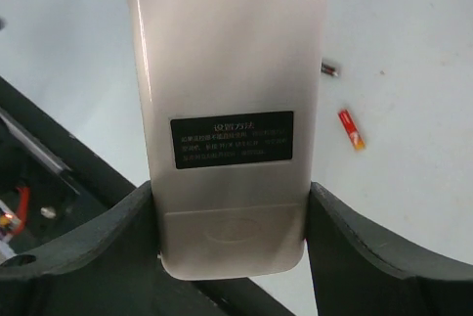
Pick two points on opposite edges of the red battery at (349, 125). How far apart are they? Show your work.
Real size ≈ 4.2 cm
Opposite edges: (342, 111), (360, 148)
Size in the image = √((360 − 342)² + (148 − 111)²) = 41 px
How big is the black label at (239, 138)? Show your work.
Real size ≈ 3.6 cm
Opposite edges: (173, 144), (292, 135)
Size in the image = √((292 − 173)² + (144 − 135)²) = 119 px
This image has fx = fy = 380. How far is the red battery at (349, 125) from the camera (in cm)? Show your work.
Depth = focal length × real size / size in the image = 380 × 4.2 / 41 = 38.9 cm
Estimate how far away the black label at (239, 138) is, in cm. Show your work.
Depth = focal length × real size / size in the image = 380 × 3.6 / 119 = 11.5 cm
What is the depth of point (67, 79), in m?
0.506
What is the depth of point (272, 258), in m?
0.134
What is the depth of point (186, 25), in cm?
10.1
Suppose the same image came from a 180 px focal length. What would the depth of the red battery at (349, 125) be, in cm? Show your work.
Depth = focal length × real size / size in the image = 180 × 4.2 / 41 = 18.4 cm
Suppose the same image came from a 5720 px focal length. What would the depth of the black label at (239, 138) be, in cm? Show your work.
Depth = focal length × real size / size in the image = 5720 × 3.6 / 119 = 173.0 cm
